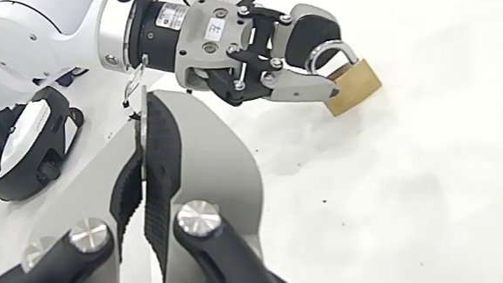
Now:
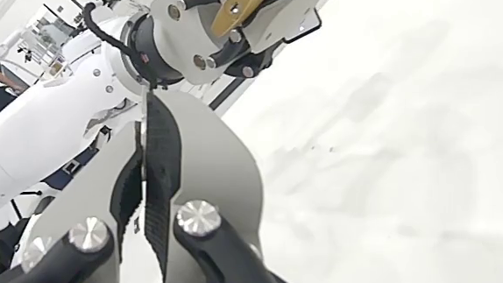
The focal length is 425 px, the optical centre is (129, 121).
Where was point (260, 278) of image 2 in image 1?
on the gripper
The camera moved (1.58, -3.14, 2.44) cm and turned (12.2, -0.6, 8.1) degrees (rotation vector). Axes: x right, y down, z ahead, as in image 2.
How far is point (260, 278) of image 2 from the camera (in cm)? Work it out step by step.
In image 1: it moves with the camera, so can't triangulate
Depth ≈ 7.6 cm
